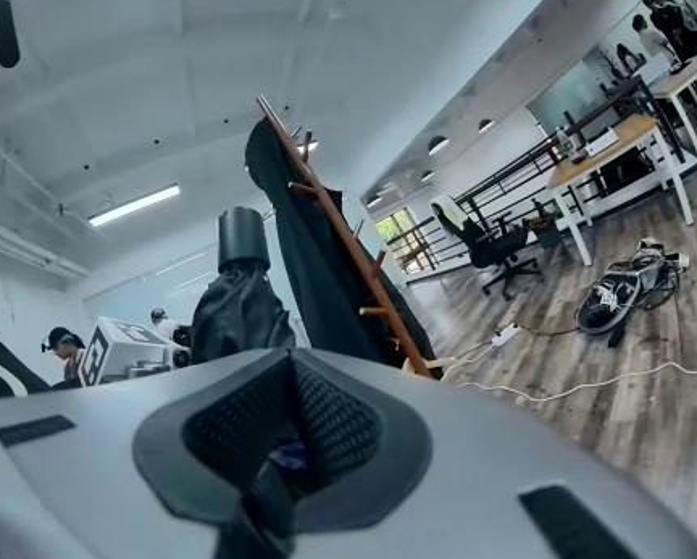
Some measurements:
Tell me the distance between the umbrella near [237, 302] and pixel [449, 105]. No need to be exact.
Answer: Straight-line distance, the umbrella near [237, 302] to pixel [449, 105]: 13 feet.
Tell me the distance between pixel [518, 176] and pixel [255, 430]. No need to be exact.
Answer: Straight-line distance, pixel [518, 176] to pixel [255, 430]: 16 feet.
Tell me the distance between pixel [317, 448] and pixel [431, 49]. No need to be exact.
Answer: Straight-line distance, pixel [317, 448] to pixel [431, 49]: 13 feet.
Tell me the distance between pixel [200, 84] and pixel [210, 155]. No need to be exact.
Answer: Straight-line distance, pixel [200, 84] to pixel [210, 155]: 4 feet.
